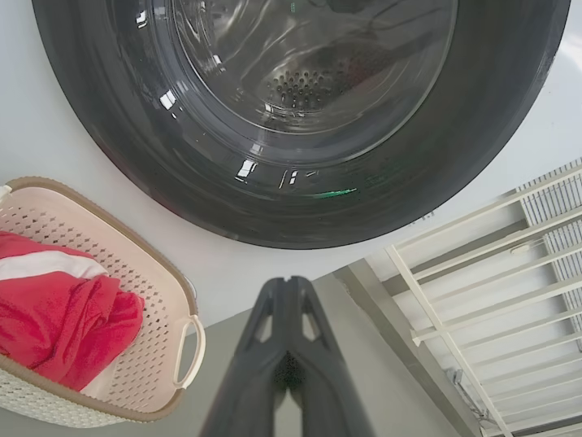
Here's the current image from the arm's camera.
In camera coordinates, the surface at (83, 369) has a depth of 47.5 cm.
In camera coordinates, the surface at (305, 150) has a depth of 49.1 cm.
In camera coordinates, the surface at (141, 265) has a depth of 55.1 cm.
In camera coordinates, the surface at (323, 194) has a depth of 46.8 cm.
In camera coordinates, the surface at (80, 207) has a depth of 48.8 cm.
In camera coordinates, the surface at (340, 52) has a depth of 43.3 cm.
